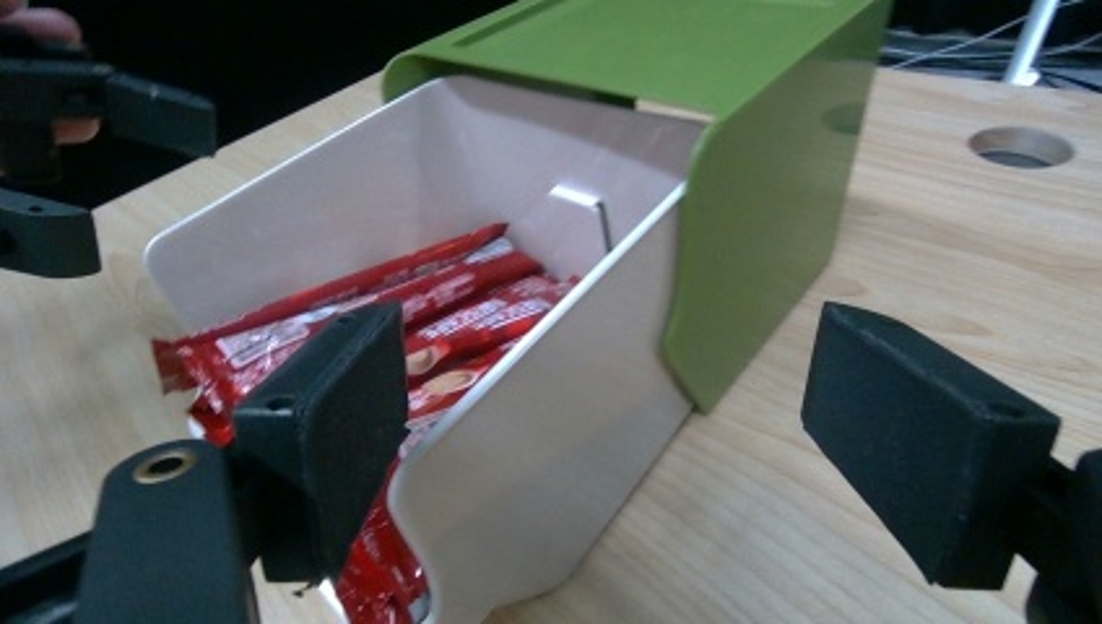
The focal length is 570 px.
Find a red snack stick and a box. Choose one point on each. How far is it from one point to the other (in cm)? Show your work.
Red snack stick: at (443, 253), depth: about 24.2 cm
Box: at (679, 206), depth: about 14.6 cm
Offset across the image: about 7.9 cm
Depth offset = 24.2 - 14.6 = 9.6 cm
Distance = sqrt(offset across the image^2 + depth offset^2) = sqrt(7.9^2 + 9.6^2) = 12.4 cm
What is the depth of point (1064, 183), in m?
0.30
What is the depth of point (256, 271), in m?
0.20
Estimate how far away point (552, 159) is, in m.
0.22
